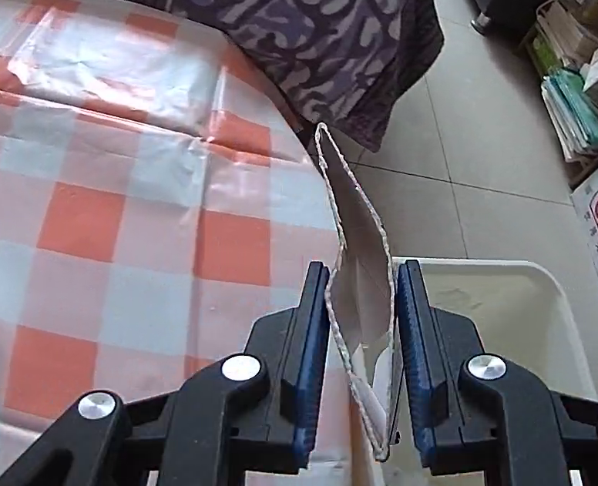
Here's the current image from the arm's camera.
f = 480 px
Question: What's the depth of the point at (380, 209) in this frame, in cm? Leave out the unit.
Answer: 74.8

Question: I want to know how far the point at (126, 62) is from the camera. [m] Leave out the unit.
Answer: 0.396

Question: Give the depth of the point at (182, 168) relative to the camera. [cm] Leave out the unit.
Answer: 36.1

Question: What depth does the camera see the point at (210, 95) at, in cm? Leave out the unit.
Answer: 41.6

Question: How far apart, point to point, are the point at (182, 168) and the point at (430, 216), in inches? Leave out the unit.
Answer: 20.2

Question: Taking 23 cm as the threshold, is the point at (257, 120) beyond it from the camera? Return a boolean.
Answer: true

